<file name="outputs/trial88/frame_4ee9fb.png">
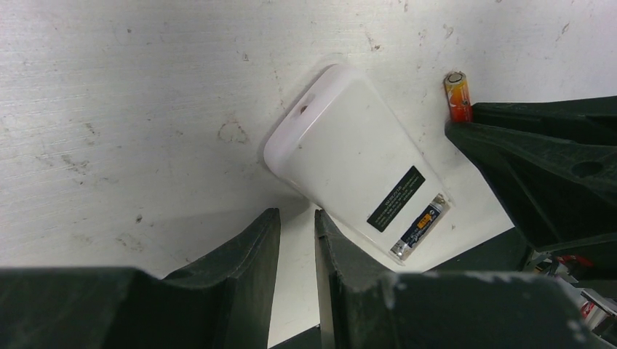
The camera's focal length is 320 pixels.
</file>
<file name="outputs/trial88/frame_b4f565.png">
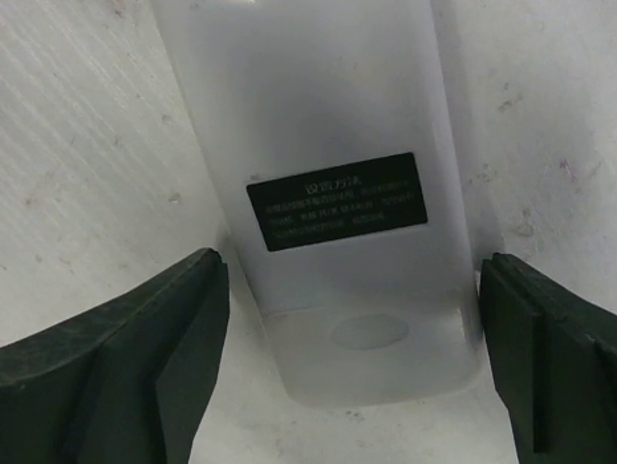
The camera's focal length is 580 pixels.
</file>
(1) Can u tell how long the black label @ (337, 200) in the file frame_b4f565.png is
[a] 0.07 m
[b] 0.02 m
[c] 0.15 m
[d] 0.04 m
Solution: [d] 0.04 m
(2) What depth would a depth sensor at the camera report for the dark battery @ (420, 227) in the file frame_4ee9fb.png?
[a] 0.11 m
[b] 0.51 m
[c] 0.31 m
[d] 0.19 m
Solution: [d] 0.19 m
